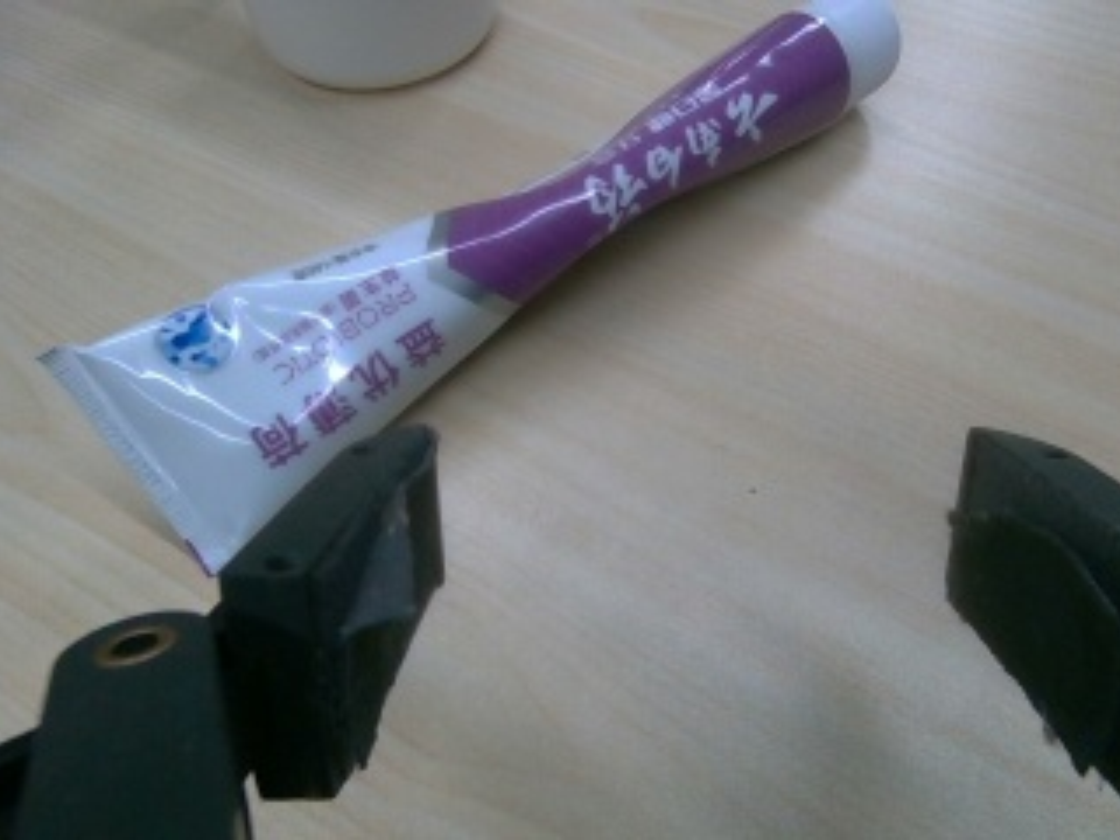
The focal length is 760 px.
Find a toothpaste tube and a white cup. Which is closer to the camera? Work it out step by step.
Toothpaste tube: at (232, 393), depth ~ 13.2 cm
White cup: at (362, 43), depth ~ 20.2 cm
Compare the depths: 13.2 < 20.2
Closer to the camera: toothpaste tube
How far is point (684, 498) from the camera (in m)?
0.148
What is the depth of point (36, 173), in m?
0.201
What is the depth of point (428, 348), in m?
0.142
